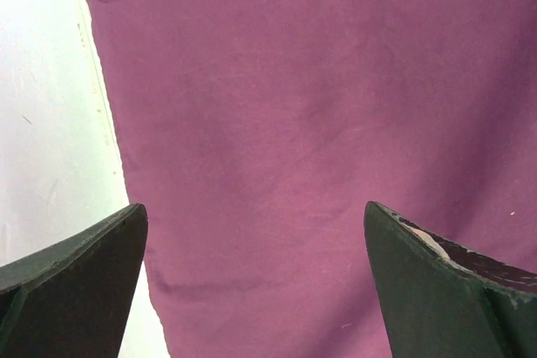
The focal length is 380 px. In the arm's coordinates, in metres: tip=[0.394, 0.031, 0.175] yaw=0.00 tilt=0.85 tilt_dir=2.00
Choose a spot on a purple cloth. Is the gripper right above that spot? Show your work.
Purple cloth: at (330, 83)
Where the gripper would land: (343, 164)
Error right in the picture ~ -0.010 m
Error up in the picture ~ 0.062 m
Picture right, in the arm's axes = (cos(yaw), sin(yaw)) = (cos(0.00), sin(0.00)) = (1.000, 0.000)
Picture up, in the arm's axes = (-sin(yaw), cos(yaw)) = (0.000, 1.000)
Move = error right * picture right + error up * picture up = -0.010 * (1.000, 0.000) + 0.062 * (0.000, 1.000) = (-0.010, 0.062) m
Goal = tip + move = (0.394, 0.031) + (-0.010, 0.062) = (0.384, 0.093) m
Distance to move = sqrt((-0.010)**2 + 0.062**2) = 0.063 m
Lined up (within 0.02 m)? 0.063 >= 0.02, so no
